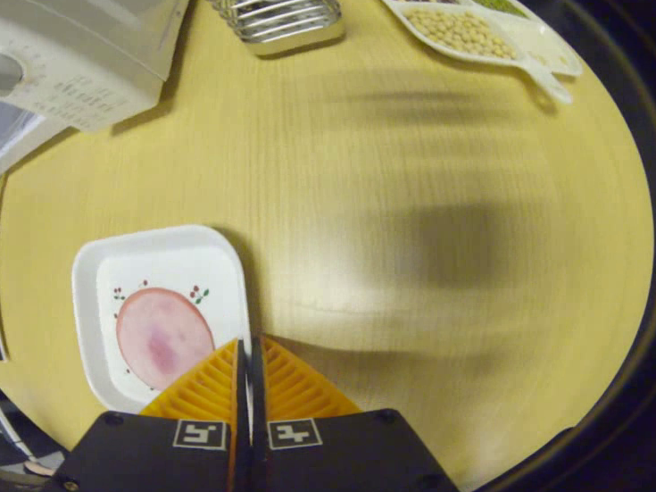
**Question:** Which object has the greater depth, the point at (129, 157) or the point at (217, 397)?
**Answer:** point at (129, 157)

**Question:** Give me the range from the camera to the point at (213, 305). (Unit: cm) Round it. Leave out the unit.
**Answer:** 15

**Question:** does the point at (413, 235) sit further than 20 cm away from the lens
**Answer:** no

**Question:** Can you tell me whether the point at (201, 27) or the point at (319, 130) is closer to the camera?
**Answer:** point at (319, 130)

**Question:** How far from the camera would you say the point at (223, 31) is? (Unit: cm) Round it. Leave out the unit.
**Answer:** 16

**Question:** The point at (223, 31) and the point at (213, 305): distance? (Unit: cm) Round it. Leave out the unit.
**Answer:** 24

